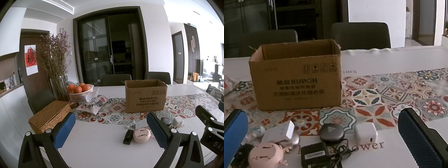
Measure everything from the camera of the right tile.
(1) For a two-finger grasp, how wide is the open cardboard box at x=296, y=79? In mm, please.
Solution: 229 millimetres
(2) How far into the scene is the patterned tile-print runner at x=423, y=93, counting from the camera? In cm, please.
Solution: 49.6 centimetres
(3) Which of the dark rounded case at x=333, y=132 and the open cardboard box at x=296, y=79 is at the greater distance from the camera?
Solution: the open cardboard box
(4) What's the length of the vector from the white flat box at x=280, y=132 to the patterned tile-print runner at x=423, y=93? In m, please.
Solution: 0.429 metres
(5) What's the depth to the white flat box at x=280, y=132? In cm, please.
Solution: 35.0 centimetres
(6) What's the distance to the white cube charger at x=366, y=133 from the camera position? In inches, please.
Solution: 13.5 inches
